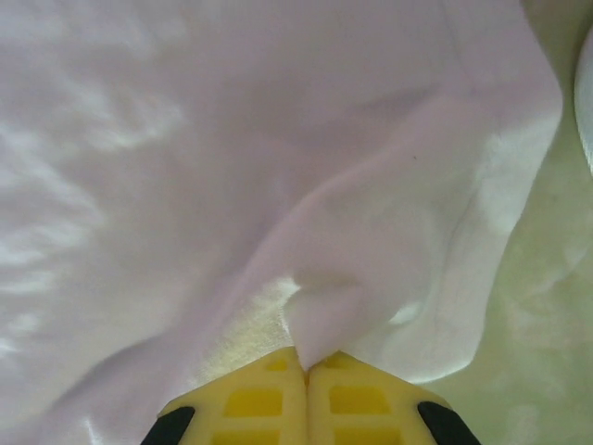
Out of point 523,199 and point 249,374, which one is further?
point 523,199

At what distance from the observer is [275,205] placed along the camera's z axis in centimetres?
12.2

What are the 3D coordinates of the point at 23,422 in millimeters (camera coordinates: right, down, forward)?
(-106, 77, 138)

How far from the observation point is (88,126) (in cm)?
11.6

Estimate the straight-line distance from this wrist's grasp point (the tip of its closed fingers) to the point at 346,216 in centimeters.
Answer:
4.5

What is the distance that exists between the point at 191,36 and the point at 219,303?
8.7cm

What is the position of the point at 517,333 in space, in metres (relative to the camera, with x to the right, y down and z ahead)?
(0.081, 0.041, 0.132)

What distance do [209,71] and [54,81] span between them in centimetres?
4.9

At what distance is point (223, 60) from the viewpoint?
112 millimetres

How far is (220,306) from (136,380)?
46 millimetres

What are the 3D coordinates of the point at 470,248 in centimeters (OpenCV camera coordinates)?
(6.0, 0.9, 12.5)

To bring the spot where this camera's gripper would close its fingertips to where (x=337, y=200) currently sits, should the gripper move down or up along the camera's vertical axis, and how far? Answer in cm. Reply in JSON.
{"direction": "up", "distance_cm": 4.3}

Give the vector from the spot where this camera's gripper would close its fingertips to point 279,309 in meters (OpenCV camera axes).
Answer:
(-0.008, -0.009, 0.021)

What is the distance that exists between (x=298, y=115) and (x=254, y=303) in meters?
0.06

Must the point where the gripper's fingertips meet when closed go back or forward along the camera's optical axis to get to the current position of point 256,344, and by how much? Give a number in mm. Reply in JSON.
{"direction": "forward", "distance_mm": 24}

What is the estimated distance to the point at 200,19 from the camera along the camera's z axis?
0.360 feet

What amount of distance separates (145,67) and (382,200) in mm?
85

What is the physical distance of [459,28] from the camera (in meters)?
0.11

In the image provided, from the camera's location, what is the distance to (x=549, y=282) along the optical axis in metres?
0.13

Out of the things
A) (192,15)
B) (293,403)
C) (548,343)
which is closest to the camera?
(293,403)

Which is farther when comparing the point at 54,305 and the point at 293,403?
the point at 54,305

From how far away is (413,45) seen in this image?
0.367 ft

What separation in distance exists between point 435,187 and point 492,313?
0.05 meters

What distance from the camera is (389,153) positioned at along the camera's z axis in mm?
114

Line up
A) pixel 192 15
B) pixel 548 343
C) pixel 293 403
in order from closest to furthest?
pixel 293 403 → pixel 192 15 → pixel 548 343

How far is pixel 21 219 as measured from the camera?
12.2 centimetres

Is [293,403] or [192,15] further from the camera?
[192,15]
